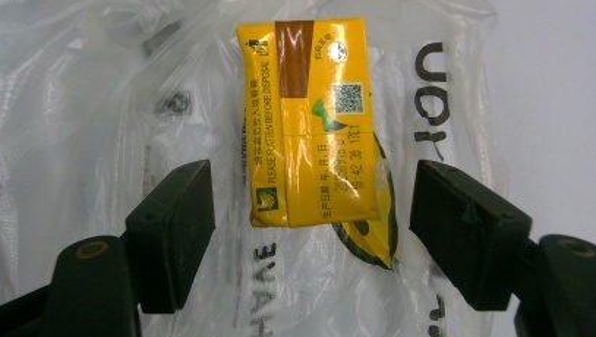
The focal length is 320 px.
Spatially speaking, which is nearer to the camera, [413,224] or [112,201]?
[413,224]

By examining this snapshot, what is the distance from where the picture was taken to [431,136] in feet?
0.658

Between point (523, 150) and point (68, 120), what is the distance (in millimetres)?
273

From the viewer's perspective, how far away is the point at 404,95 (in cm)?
20.9

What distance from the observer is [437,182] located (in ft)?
0.292

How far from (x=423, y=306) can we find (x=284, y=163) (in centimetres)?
13.5

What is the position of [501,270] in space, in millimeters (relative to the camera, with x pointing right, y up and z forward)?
(45, -23, 71)

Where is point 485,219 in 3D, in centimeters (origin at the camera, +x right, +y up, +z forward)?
(4.2, -1.1, 7.1)

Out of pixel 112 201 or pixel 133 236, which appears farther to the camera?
pixel 112 201

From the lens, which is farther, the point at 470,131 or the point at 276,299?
the point at 276,299

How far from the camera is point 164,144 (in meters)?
0.191

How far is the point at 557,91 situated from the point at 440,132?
0.337ft

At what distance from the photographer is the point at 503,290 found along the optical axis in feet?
0.239

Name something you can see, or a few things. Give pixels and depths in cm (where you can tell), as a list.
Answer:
- small yellow drink carton [308,123]: 9.5 cm
- crinkled clear plastic bag [81,106]

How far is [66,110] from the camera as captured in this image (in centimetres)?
14.1

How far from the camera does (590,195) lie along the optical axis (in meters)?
0.224

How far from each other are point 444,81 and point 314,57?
13.9 centimetres

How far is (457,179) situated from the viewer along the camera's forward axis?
0.283 feet
